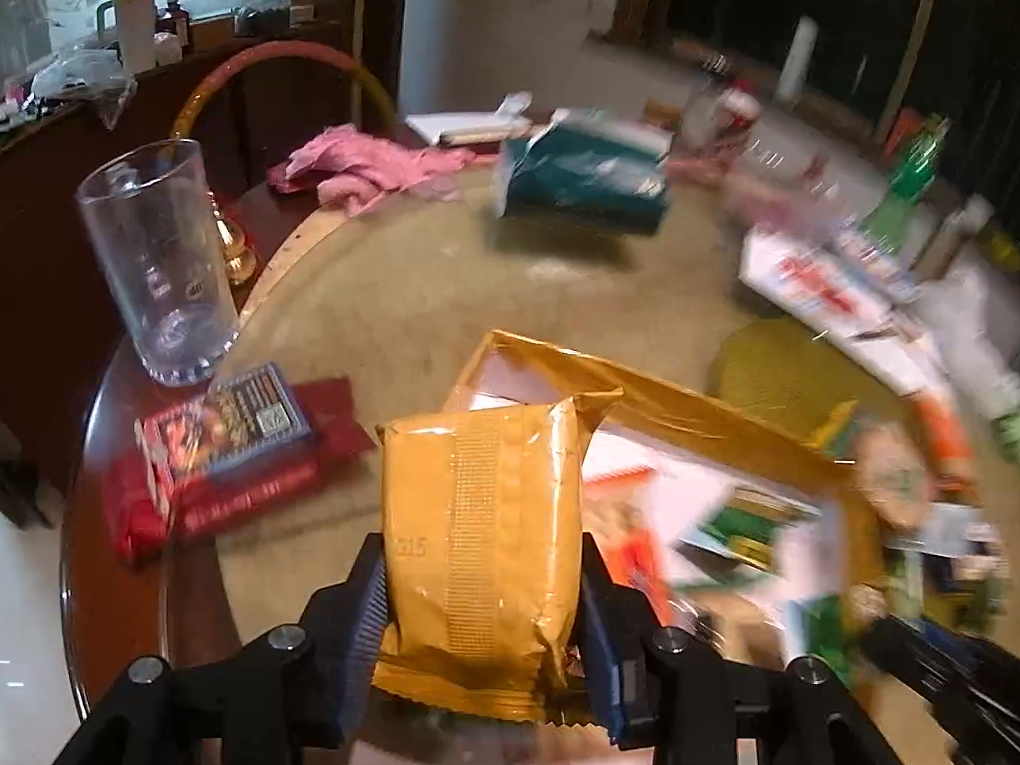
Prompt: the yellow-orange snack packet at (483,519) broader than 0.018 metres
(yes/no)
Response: Yes

